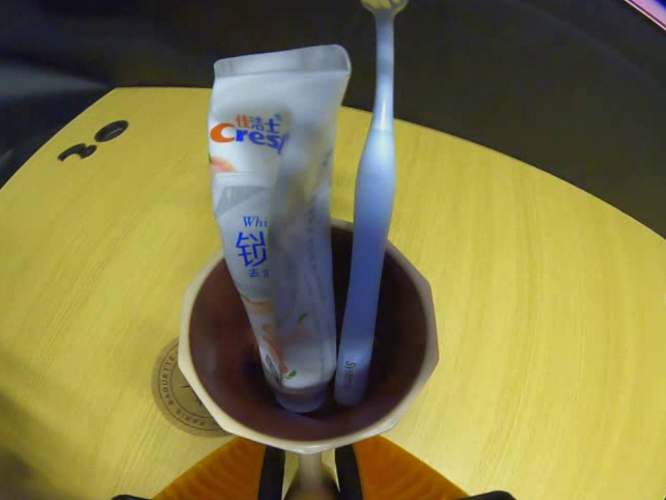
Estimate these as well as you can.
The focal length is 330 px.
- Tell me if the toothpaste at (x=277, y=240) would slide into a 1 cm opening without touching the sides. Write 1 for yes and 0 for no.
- 0
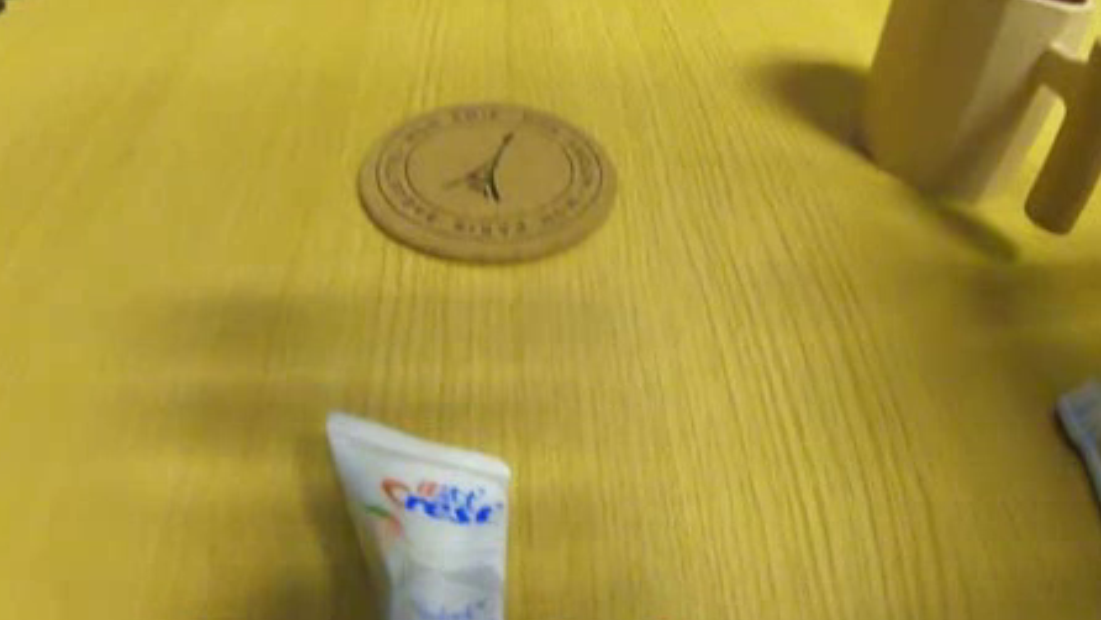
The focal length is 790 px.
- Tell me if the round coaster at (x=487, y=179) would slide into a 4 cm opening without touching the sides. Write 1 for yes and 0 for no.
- 0
